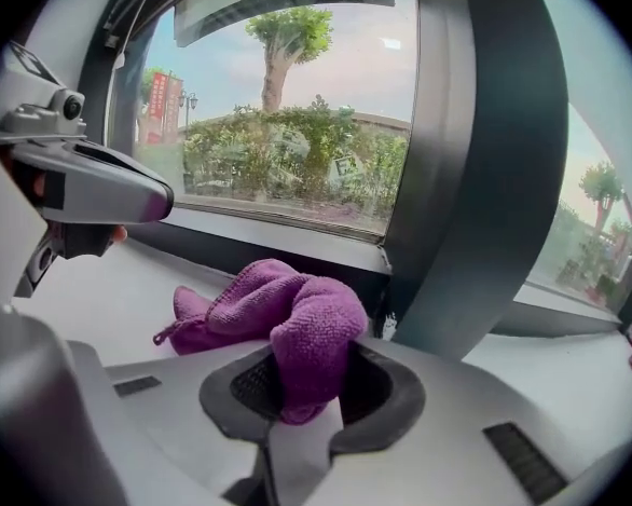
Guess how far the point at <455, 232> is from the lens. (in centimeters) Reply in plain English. The z-distance from the camera to the point at <455, 232> is 6.1 centimeters.
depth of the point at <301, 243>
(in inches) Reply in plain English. The z-distance from the camera to the point at <301, 243> is 6.5 inches.
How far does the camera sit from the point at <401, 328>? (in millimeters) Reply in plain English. Relative to the camera, the point at <401, 328> sits at a depth of 90 millimeters.
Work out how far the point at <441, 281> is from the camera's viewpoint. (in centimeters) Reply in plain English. The camera sees the point at <441, 281> at a depth of 7.2 centimeters.
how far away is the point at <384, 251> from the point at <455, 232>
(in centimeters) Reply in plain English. Taking depth into account, the point at <455, 232> and the point at <384, 251> are 10.3 centimeters apart.
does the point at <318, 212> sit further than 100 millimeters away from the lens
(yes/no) Yes.
